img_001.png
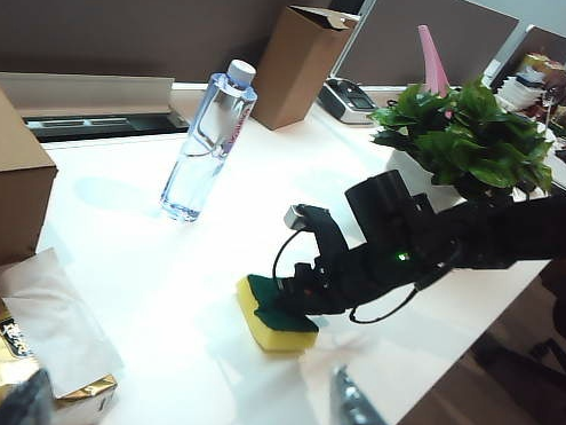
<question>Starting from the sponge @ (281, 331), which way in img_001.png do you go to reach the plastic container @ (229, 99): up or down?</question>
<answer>up</answer>
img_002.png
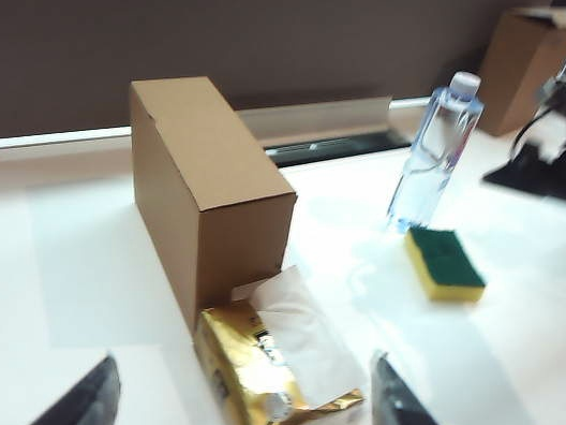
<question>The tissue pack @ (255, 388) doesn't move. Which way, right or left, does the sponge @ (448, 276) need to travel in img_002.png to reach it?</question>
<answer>left</answer>
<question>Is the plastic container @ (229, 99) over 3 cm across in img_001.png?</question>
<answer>yes</answer>
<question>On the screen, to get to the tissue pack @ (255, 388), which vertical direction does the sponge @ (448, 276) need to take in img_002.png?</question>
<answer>down</answer>
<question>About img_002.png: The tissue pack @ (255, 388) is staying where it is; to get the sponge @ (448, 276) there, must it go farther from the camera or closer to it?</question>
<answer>closer</answer>
